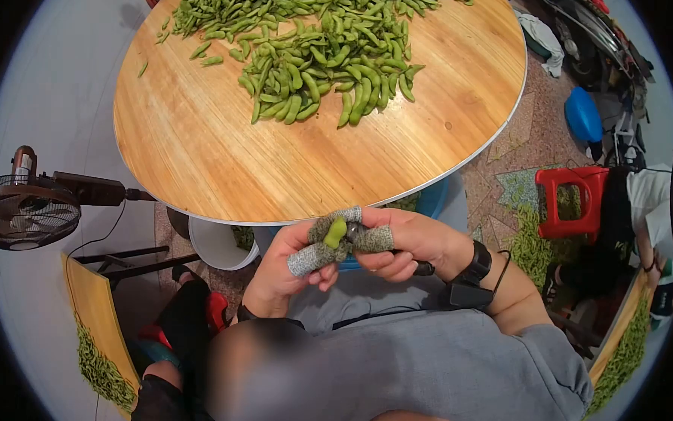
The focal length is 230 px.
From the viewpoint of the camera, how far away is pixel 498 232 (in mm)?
1006

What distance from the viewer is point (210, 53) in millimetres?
334

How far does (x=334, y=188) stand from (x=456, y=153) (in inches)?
7.26

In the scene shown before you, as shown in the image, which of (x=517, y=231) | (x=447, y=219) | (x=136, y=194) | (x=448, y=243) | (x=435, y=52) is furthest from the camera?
(x=517, y=231)

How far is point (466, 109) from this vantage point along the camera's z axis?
294mm

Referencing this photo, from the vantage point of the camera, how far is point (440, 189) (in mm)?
433

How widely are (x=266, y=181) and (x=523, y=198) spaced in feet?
4.401

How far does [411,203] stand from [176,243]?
1354 mm

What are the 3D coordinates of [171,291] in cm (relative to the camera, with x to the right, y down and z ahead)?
(-114.5, 57.2, 123.6)

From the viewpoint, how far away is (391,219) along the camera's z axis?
0.761 ft

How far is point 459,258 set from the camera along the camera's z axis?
0.767 ft

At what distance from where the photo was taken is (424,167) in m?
0.302

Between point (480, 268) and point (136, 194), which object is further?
point (136, 194)

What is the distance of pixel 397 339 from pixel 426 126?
0.907ft

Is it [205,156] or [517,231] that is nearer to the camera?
[205,156]

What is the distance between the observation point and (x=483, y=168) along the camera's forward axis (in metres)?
1.017

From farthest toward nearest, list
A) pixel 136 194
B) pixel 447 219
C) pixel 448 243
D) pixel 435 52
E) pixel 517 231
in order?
pixel 517 231 > pixel 136 194 > pixel 447 219 > pixel 435 52 > pixel 448 243

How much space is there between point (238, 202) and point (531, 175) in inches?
57.27

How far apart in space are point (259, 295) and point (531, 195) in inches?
56.19

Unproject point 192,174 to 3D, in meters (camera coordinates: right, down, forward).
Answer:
(-0.242, -0.059, 0.330)

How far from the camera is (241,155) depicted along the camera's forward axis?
0.323 m

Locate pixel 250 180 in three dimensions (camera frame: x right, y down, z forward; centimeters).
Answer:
(-12.6, -4.4, 32.1)

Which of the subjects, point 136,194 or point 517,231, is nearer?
point 136,194
